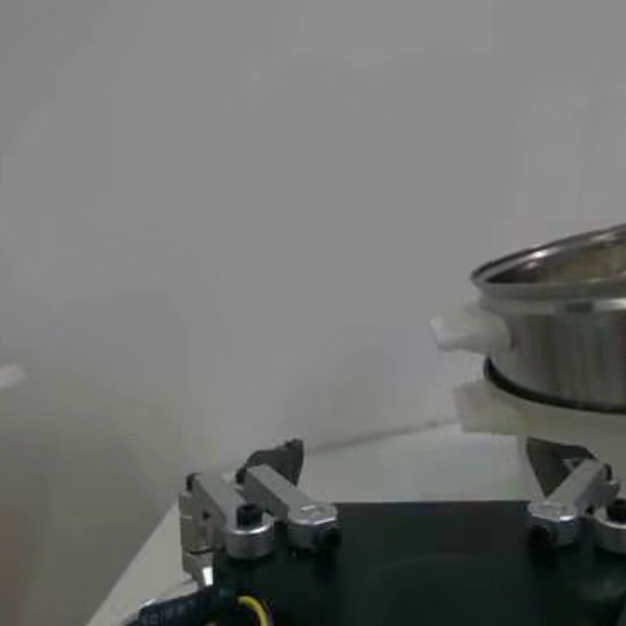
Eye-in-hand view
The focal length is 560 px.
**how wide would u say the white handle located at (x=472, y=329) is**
0.043 metres

